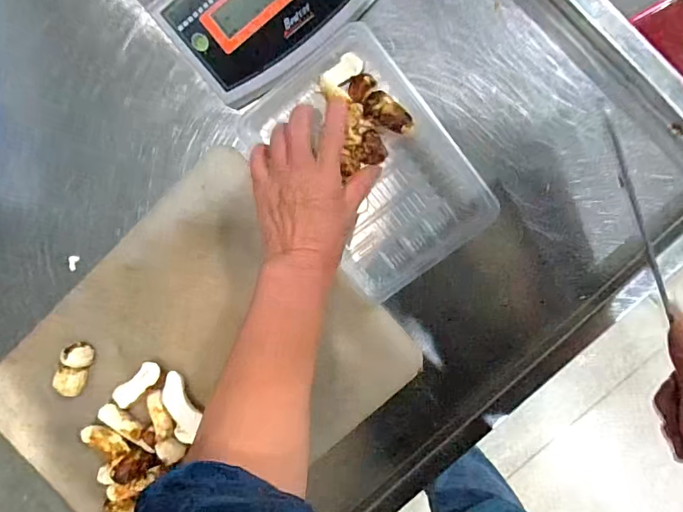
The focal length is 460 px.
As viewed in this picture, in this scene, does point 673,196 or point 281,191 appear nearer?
point 281,191

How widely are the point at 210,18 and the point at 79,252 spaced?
0.872 feet

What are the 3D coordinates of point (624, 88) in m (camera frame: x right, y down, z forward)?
(0.241, -0.142, 0.391)

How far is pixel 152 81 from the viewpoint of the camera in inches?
17.66

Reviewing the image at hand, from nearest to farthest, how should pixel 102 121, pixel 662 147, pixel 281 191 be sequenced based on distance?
pixel 281 191
pixel 662 147
pixel 102 121

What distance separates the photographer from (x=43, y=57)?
45.8cm

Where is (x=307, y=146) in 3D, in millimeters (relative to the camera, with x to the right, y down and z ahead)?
(-26, -85, 355)

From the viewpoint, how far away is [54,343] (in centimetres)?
47.0

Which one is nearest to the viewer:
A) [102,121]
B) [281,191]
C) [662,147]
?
[281,191]

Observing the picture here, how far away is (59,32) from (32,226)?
0.643 feet

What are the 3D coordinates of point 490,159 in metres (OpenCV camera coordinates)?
(0.137, -0.090, 0.425)

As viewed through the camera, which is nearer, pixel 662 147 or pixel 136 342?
pixel 662 147

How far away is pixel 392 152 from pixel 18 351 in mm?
432

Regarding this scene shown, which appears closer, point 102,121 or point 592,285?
point 592,285

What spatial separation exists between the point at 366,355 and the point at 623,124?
0.305 metres

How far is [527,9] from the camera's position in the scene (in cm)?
39.7

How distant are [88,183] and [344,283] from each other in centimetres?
28.1

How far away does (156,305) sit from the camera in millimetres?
457

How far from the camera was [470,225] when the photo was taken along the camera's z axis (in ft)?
1.363

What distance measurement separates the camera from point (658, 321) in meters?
0.794

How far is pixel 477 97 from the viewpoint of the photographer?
1.376 ft

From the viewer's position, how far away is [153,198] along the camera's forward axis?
454 millimetres

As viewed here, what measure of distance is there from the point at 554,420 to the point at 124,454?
800 millimetres
